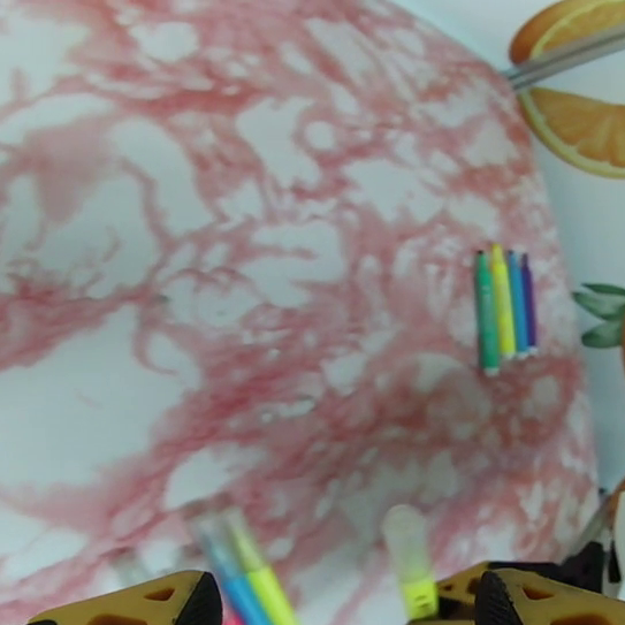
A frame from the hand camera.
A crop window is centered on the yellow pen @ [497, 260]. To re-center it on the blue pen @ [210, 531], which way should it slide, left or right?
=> left
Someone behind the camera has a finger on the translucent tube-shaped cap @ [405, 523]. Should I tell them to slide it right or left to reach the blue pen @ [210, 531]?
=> left
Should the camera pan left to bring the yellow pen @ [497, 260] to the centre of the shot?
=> no
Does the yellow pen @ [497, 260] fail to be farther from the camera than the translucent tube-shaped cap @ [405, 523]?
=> no
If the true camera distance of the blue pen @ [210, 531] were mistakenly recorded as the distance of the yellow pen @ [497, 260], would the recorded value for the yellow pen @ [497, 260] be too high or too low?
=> too low
